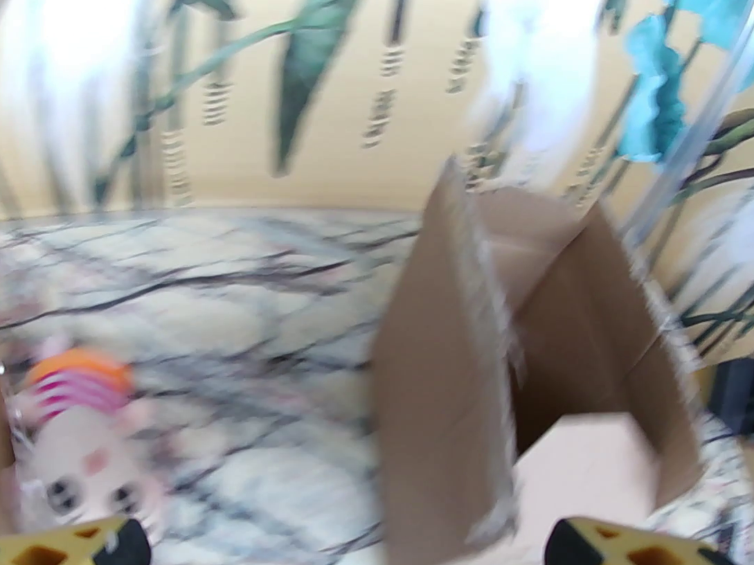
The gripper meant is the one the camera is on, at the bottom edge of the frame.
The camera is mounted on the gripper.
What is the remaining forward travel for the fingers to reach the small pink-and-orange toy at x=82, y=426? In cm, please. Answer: 14.7 centimeters ahead.
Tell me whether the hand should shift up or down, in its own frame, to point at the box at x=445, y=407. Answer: For pointing at the box at x=445, y=407, the required vertical shift in the end effector's frame is down.
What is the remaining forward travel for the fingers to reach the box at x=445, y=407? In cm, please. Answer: 14.4 centimeters ahead.
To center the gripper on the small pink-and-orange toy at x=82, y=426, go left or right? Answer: It's left for the small pink-and-orange toy at x=82, y=426.
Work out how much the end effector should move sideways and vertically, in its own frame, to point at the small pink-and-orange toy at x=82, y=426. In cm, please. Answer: The gripper should go 16.4 centimeters left and 9.7 centimeters down.
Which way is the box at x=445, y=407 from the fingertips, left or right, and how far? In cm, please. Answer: Around 6.6 centimeters right.
